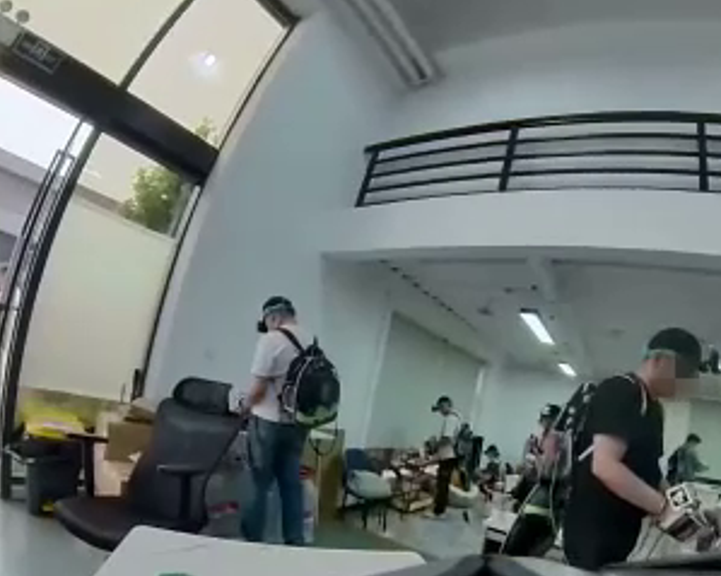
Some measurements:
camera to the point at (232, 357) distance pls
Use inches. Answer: Depth: 117.7 in.
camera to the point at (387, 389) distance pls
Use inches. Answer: Depth: 173.3 in.
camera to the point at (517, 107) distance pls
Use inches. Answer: Depth: 124.3 in.
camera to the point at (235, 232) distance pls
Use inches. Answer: Depth: 120.4 in.
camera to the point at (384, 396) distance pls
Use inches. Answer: Depth: 171.5 in.
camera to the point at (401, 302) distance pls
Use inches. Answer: Depth: 179.6 in.
